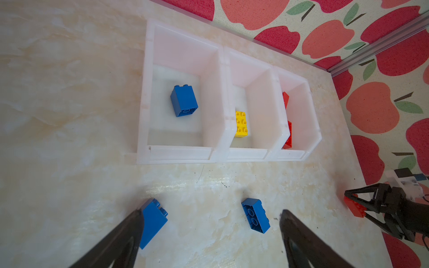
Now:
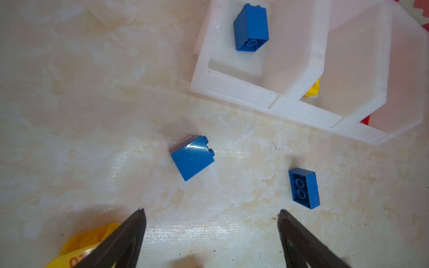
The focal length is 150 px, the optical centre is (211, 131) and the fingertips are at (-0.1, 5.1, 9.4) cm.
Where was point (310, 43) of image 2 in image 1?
[223, 111]
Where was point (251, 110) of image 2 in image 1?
[196, 163]
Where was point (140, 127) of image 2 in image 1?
[93, 208]
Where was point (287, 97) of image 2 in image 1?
[218, 149]
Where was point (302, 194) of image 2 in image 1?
[255, 221]
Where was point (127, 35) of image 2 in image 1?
[73, 129]
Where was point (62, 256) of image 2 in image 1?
out of view
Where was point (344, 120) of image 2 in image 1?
[269, 152]
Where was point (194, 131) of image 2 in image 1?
[148, 195]
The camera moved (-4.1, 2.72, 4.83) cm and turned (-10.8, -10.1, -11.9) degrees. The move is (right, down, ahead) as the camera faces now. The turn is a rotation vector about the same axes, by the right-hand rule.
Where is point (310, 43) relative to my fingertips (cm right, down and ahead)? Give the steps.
Match in image 1: (223, 111)
Lens distortion: small
Without the rotation = (223, 111) rotated by (10.8, 10.1, 11.9) degrees = (259, 86)
Disparity in x = 259 - 310 = -51 px
Pixels from centre = 259 - 211 = 48 px
Depth = (focal length × move right - pixels from centre × move ahead) / disparity = (150 × (-4.1) - 48 × 4.83) / (-51) = (-615 - 231.84) / (-51) = -846.84 / (-51) = 16.6 cm
Right of the camera ≈ 10.9 cm
Down from the camera ≈ -9.1 cm
Offset = (right, down, depth) - fingertips = (10.9, -9.1, 16.6) - (-0.1, 5.1, 9.4) = (11.0, -14.2, 7.2) cm
Is that point where the fingertips would close? no
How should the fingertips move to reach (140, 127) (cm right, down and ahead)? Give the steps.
Match in image 1: (93, 208)
Lens distortion: small, but non-square pixels can throw off triangulation
Estimated depth ≈ 17.5 cm
Right of the camera = (x - centre x) × depth / focal length = (140 - 211) × 17.5 / 150 = -8.3 cm
Down from the camera = (y - centre y) × depth / focal length = (127 - 131) × 17.5 / 150 = -0.5 cm
Offset = (right, down, depth) - fingertips = (-8.3, -0.5, 17.5) - (-0.1, 5.1, 9.4) = (-8.2, -5.6, 8.1) cm
Is that point where the fingertips would close? no
